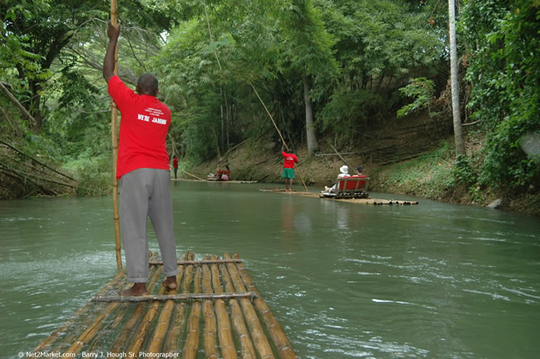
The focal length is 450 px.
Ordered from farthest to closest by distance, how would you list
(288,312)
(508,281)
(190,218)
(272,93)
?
(272,93) > (190,218) > (508,281) > (288,312)

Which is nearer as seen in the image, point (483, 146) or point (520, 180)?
point (520, 180)

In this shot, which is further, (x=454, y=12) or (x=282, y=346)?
(x=454, y=12)

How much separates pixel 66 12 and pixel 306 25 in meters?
8.31

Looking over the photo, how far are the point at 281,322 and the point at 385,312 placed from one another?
85 cm

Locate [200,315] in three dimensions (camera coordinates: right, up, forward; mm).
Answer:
(-496, -971, 3191)

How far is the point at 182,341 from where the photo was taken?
2787mm

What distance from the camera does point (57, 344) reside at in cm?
262

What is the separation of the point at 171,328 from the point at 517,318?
2546 mm

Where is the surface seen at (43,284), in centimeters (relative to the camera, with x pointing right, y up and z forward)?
(-215, -100, 423)

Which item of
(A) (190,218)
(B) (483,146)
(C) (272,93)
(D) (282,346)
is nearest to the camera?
(D) (282,346)

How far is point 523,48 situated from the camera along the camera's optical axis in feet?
23.9

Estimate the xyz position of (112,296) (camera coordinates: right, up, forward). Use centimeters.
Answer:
(-120, -89, 340)

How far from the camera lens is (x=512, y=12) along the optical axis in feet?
23.4

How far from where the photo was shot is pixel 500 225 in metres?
8.29

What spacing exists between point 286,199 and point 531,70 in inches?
298

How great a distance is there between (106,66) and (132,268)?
1.69 m

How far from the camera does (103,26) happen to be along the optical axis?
13430 mm

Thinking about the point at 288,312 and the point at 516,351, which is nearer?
the point at 516,351

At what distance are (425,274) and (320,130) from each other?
19.8m

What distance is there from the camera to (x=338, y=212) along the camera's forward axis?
10.4m

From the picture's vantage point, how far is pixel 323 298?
12.6 feet

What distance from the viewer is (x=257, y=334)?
272cm
